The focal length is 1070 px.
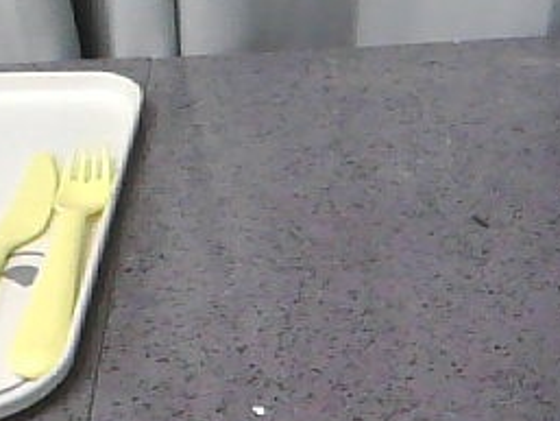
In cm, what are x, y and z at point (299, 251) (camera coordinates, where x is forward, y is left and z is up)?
(48.5, -0.9, -1.9)

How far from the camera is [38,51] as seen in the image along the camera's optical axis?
660 millimetres

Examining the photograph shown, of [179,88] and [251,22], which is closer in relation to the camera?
[179,88]

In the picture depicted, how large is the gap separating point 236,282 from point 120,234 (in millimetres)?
68

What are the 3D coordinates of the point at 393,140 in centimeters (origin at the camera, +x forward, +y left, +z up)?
(56.4, -6.0, 3.7)

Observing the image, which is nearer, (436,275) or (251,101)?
(436,275)

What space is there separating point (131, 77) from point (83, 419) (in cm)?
28.1

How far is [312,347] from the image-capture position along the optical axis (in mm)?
430

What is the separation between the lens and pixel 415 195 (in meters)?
0.52

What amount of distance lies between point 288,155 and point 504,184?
0.365 ft

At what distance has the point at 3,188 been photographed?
533mm

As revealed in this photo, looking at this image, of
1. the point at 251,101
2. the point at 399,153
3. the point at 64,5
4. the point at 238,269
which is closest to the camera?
the point at 238,269

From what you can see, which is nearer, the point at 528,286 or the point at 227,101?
the point at 528,286

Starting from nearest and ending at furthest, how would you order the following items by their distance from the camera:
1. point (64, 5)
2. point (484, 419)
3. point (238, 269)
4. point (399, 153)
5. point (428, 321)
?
point (484, 419) < point (428, 321) < point (238, 269) < point (399, 153) < point (64, 5)

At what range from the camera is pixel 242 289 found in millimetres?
464

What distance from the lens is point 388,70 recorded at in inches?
24.83

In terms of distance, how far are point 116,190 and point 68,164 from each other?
0.04 meters

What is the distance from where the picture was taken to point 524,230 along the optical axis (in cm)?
49.0

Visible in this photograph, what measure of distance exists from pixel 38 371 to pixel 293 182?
0.17 meters

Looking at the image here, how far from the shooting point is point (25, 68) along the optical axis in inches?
25.64

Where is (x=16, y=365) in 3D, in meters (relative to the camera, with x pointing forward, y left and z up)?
(0.420, 0.102, -0.060)

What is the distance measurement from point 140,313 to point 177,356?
0.03 meters

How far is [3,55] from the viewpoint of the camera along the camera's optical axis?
2.182 ft
